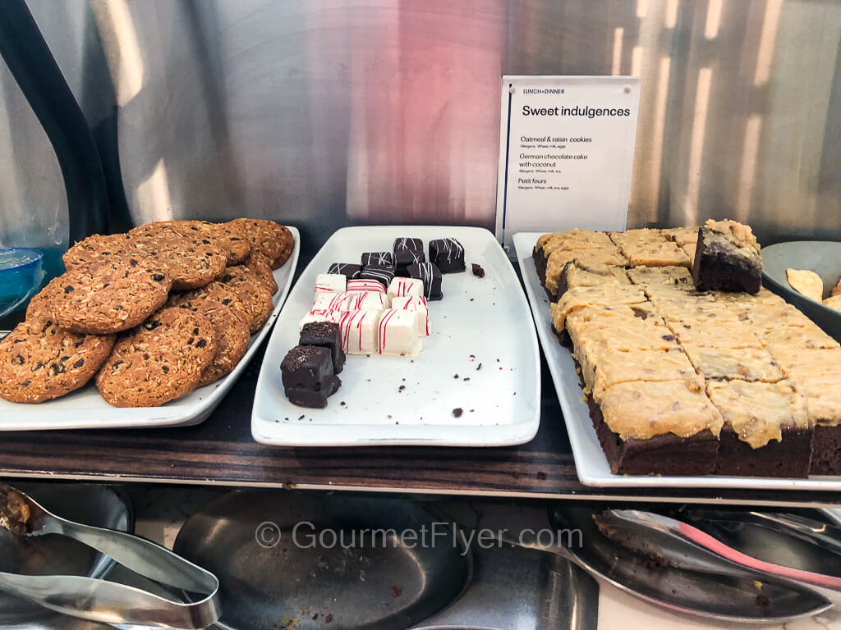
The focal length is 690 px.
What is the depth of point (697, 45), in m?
0.531
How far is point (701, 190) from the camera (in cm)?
58.3
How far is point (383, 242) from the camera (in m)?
0.602
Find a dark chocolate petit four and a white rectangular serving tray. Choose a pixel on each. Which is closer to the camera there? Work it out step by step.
Dark chocolate petit four: pixel (309, 376), depth ~ 39.8 cm
White rectangular serving tray: pixel (423, 376), depth ~ 44.1 cm
Comparison: 39.8 < 44.1
Closer: dark chocolate petit four
